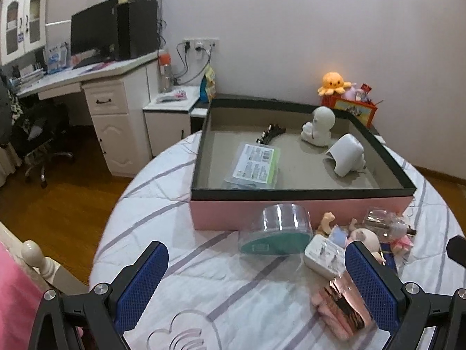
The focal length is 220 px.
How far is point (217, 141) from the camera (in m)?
0.351
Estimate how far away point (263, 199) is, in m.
0.203
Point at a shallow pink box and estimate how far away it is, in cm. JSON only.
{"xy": [219, 214], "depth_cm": 21.0}
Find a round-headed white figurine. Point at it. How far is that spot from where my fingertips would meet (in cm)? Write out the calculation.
Where the fingertips would meet: at (254, 237), depth ≈ 13.1 cm
Round-headed white figurine: at (319, 125), depth ≈ 34.8 cm
Ahead = object depth − fingertip depth = 34.8 − 13.1 = 21.7 cm
Right of the fingertips ≈ 11.0 cm
Down from the fingertips ≈ -12.9 cm
Straight-line distance = √(ahead² + right² + down²) = √(21.7² + 11.0² + (-12.9)²) = 27.5 cm
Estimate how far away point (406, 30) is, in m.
0.914
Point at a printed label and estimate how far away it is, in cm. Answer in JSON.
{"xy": [256, 166], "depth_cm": 25.7}
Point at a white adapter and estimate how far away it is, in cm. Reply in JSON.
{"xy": [324, 254], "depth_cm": 16.9}
